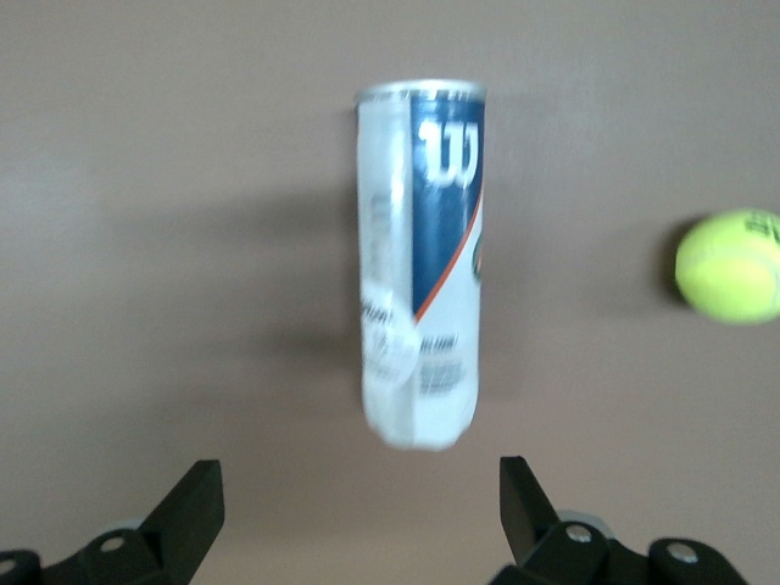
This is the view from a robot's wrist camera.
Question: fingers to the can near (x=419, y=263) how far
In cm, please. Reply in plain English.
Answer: The fingertips are 13.1 centimeters from the can near (x=419, y=263).

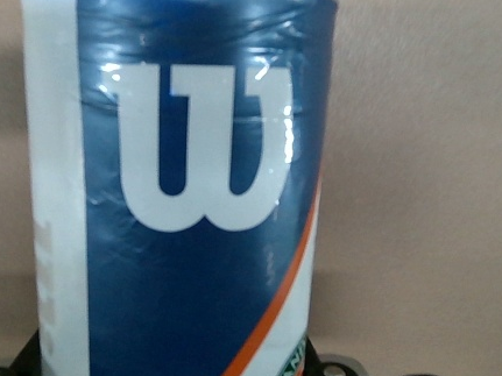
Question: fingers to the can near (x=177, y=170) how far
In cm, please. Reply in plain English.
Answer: The fingertips are 9.8 centimeters from the can near (x=177, y=170).

